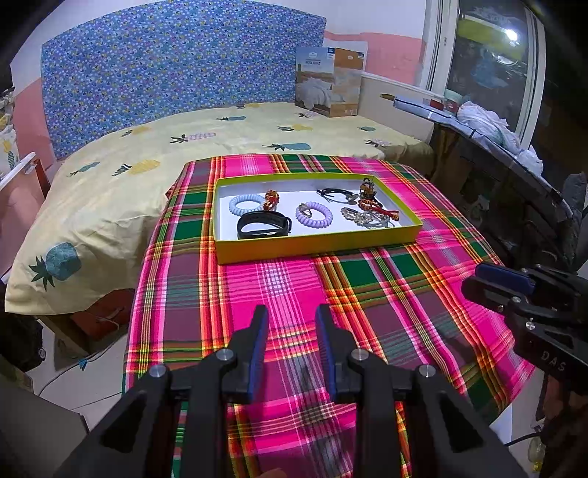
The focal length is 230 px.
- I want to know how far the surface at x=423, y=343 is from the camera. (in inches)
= 7.4
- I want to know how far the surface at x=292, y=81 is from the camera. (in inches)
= 52.4
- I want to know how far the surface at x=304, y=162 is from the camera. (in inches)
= 18.2
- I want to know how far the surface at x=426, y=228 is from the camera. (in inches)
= 13.1
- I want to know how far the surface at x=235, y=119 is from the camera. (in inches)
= 41.2
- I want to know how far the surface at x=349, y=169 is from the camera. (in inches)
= 18.2
